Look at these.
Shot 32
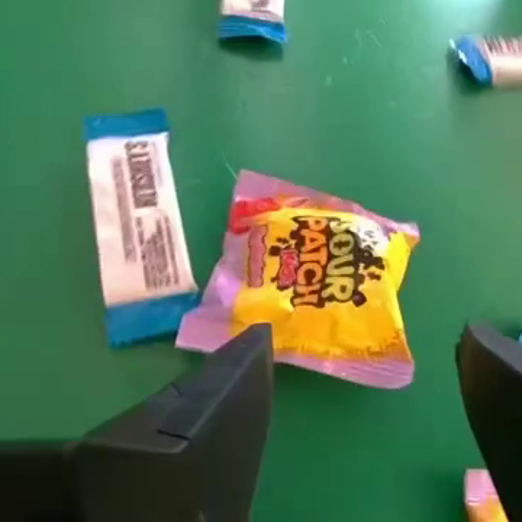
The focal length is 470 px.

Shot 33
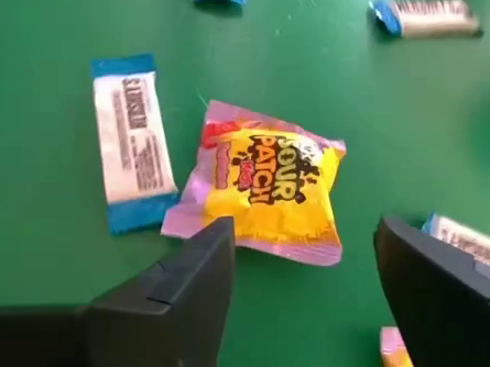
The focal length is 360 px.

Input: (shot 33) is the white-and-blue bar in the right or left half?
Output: left
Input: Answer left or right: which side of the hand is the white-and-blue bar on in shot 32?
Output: left
